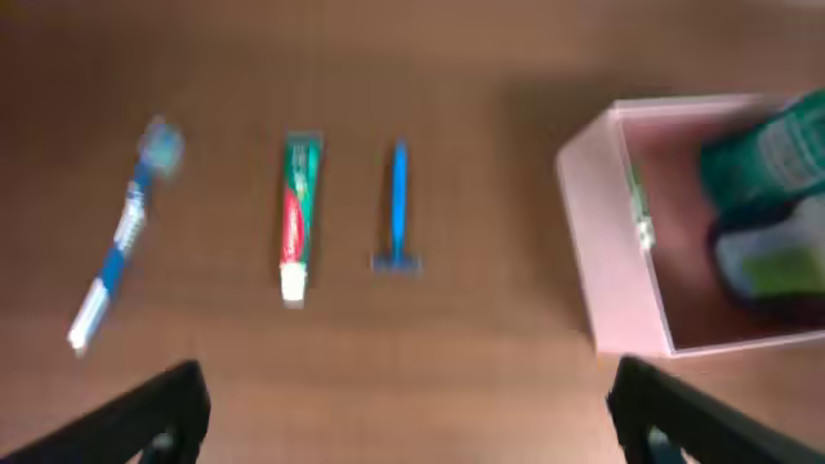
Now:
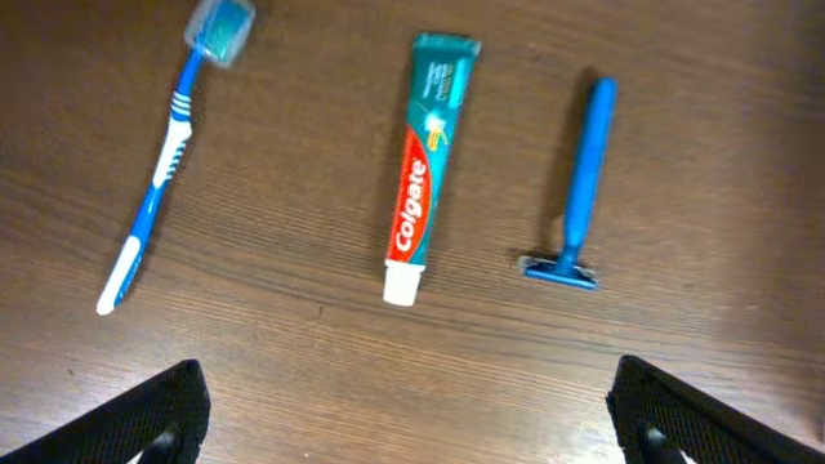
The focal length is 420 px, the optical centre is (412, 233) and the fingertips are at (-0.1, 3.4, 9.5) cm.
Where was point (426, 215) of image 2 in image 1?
[302, 235]
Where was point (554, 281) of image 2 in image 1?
[394, 270]
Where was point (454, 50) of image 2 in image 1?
[308, 139]
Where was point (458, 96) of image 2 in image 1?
[314, 165]
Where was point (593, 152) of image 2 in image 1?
[398, 184]
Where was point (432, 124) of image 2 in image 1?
[299, 185]
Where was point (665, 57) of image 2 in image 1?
[435, 126]
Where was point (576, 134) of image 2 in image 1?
[391, 177]
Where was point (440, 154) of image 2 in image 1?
[305, 199]
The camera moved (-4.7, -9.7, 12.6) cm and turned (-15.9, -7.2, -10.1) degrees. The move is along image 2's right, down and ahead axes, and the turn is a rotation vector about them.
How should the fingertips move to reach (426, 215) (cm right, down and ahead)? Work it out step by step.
Match in image 1: (302, 235)
Lens distortion: small
With the camera's turn undone = (302, 235) rotated by (15.9, 7.2, 10.1) degrees = (365, 102)
Shift in y = 102 − 215 = -113 px
Pixels from centre = 102 − 233 = -131 px
Depth = (focal length × move down − pixels from centre × move ahead) / shift = (420 × (-9.7) − (-131) × 12.6) / (-113) = (-4074 − (-1650.6)) / (-113) = -2423.4 / (-113) = 21.4 cm
Right of the camera = (x − centre x) × depth / focal length = (426 − 412) × 21.4 / 420 = 0.7 cm
Down from the camera = (y − centre y) × depth / focal length = (215 − 233) × 21.4 / 420 = -0.9 cm
From the fingertips = (right, down, depth) − fingertips = (0.7, -0.9, 21.4) − (-0.1, 3.4, 9.5) = (0.8, -4.3, 11.9) cm
Between the fingers? no
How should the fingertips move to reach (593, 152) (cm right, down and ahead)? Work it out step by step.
Match in image 1: (398, 184)
Lens distortion: small
With the camera's turn undone = (398, 184) rotated by (15.9, 7.2, 10.1) degrees = (472, 61)
Shift in x = 472 − 593 = -121 px
Pixels from centre = 472 − 412 = 60 px
Depth = (focal length × move right − pixels from centre × move ahead) / shift = (420 × (-4.7) − 60 × 12.6) / (-121) = (-1974 − 756) / (-121) = -2730 / (-121) = 22.6 cm
Right of the camera = (x − centre x) × depth / focal length = (593 − 412) × 22.6 / 420 = 9.7 cm
Down from the camera = (y − centre y) × depth / focal length = (152 − 233) × 22.6 / 420 = -4.4 cm
From the fingertips = (right, down, depth) − fingertips = (9.7, -4.4, 22.6) − (-0.1, 3.4, 9.5) = (9.8, -7.8, 13.1) cm
Between the fingers? no
